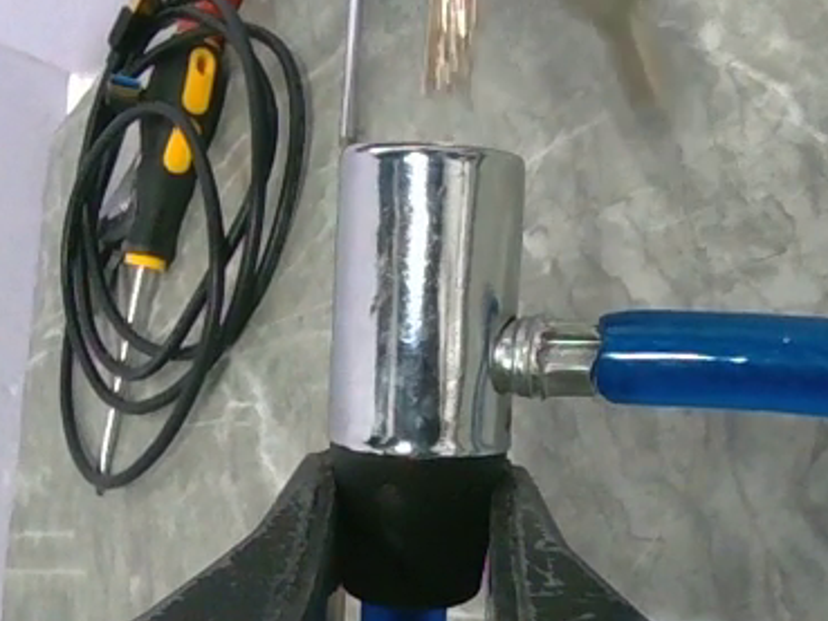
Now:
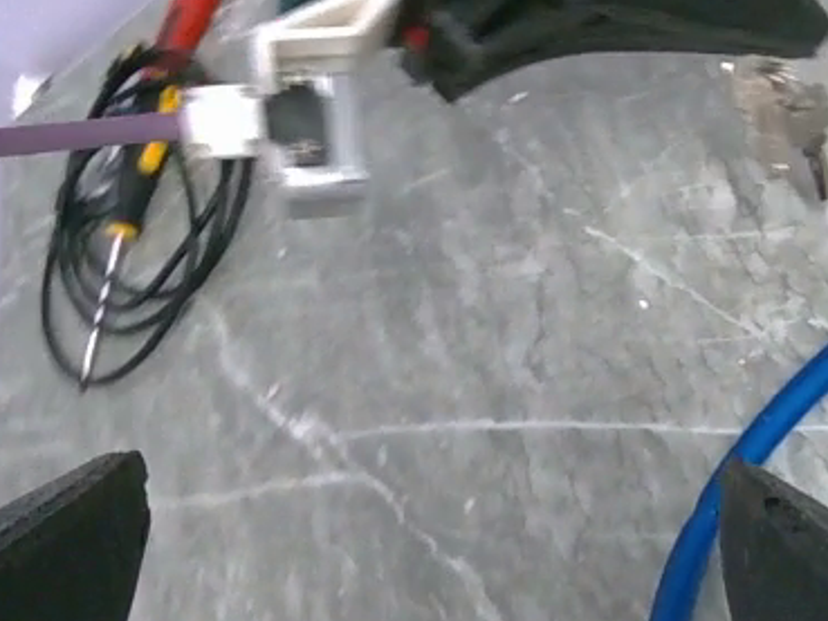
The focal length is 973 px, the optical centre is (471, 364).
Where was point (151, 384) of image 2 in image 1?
[174, 489]
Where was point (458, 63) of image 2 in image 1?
moved
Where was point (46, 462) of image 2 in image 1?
[62, 589]
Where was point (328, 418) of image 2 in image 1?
hidden
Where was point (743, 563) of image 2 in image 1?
on the gripper
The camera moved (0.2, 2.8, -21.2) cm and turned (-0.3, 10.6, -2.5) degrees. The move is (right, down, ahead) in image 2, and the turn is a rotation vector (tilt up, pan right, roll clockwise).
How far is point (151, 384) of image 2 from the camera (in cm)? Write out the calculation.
Same point in image 1: (174, 489)
Lens distortion: small
Without the rotation = (174, 489) rotated by (0.3, -10.6, 2.5) degrees = (-42, 475)
Disparity in x = -42 - 151 = -193 px
Pixels from centre = -42 - 471 = -513 px
Depth = (focal length * move right - pixels from centre * move ahead) / disparity = (973 * 0.2 - (-513) * (-21.2)) / (-193) = (194.6 - 10875.6) / (-193) = -10681 / (-193) = 55.3 cm
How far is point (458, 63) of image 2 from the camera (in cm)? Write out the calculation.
Same point in image 1: it moved, so can't triangulate
Depth by eye: about 27.7 cm
